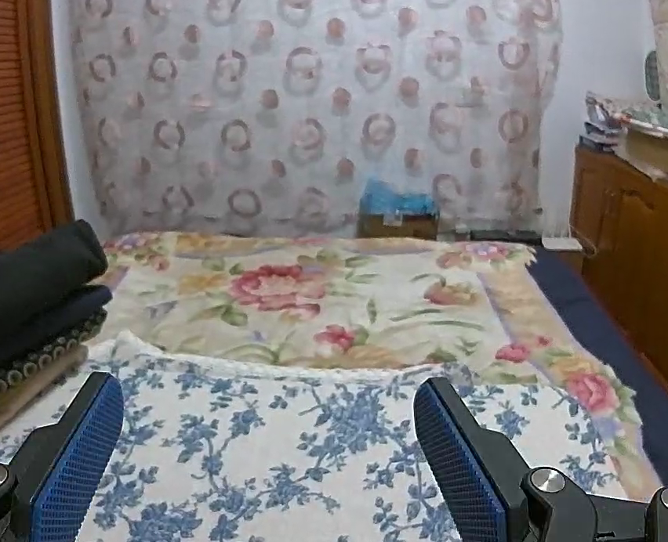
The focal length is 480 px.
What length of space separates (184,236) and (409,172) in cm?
104.7

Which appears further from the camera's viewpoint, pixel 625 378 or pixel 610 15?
pixel 610 15

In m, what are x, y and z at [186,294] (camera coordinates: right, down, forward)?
(-0.381, 0.062, 1.222)

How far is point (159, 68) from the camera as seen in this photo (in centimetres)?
193.8

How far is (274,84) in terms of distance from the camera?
6.480 ft

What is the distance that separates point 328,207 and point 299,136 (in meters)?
0.345

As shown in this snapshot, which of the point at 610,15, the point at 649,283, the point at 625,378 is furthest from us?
the point at 610,15

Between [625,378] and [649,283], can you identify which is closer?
[625,378]

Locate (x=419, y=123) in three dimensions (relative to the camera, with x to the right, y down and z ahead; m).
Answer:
(0.381, -0.633, 2.019)

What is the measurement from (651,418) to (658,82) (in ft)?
5.337

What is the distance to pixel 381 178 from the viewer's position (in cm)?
211.5

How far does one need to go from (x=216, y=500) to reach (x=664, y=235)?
1.626 meters

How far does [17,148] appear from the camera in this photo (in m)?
1.081

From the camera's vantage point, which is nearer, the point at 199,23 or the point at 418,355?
the point at 418,355

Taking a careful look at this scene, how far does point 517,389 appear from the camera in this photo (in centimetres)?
42.6

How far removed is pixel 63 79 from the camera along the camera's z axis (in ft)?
6.335

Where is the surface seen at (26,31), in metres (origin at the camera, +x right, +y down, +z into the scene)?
(-0.839, -0.673, 1.028)

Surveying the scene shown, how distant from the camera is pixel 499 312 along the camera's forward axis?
1114mm

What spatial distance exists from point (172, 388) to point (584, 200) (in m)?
2.079

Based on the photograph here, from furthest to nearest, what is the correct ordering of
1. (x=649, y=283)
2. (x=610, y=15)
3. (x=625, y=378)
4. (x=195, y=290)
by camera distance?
1. (x=610, y=15)
2. (x=649, y=283)
3. (x=195, y=290)
4. (x=625, y=378)

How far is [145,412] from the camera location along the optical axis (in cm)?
39.3

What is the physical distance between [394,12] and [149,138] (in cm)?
124.4

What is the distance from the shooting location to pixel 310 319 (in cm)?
109.9
